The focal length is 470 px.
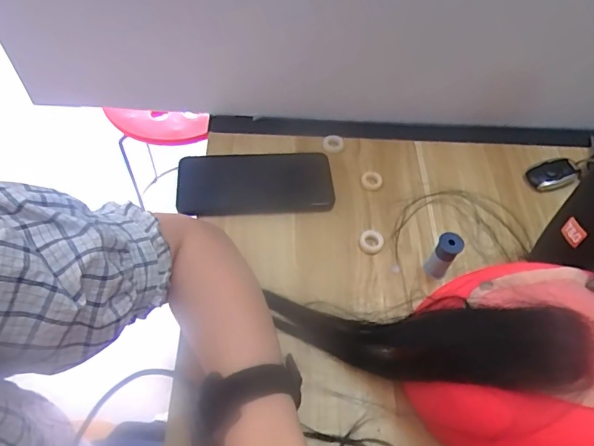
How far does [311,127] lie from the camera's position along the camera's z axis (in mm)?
571

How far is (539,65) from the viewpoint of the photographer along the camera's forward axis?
0.50 metres

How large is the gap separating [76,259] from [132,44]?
26.0cm

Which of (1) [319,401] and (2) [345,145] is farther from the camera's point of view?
(2) [345,145]

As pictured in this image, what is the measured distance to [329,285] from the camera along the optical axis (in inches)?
17.25

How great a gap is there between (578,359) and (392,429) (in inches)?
6.00

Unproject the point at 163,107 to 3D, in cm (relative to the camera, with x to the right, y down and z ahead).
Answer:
(-15.9, -13.7, 55.2)

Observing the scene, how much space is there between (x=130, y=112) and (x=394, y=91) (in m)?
0.68

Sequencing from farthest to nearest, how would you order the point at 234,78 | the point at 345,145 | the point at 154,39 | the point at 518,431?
the point at 345,145, the point at 234,78, the point at 154,39, the point at 518,431

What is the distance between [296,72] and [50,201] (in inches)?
10.58

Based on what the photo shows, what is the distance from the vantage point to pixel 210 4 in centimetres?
34.6

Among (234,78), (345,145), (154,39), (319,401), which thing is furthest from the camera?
(345,145)

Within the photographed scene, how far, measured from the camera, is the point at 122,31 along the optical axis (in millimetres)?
419

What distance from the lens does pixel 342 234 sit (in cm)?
47.3

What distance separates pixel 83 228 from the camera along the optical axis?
27.7 cm

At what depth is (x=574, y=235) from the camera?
1.228ft

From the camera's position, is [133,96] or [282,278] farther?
[133,96]

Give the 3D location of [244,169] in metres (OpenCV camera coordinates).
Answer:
(-0.058, -0.060, 0.514)

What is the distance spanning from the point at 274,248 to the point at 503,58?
30.8cm

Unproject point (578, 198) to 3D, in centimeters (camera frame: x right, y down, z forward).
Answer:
(22.4, -2.0, 37.1)

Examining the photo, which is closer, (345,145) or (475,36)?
(475,36)

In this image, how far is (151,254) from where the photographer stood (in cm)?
33.6
